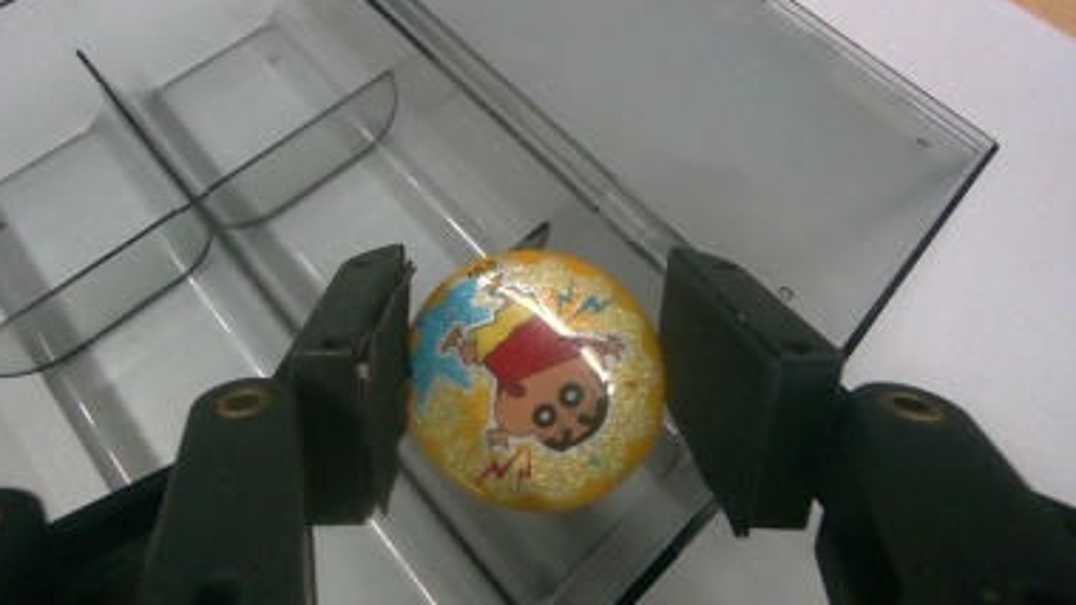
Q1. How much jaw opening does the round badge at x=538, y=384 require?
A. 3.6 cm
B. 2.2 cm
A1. A. 3.6 cm

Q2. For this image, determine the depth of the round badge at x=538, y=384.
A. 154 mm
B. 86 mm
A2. B. 86 mm

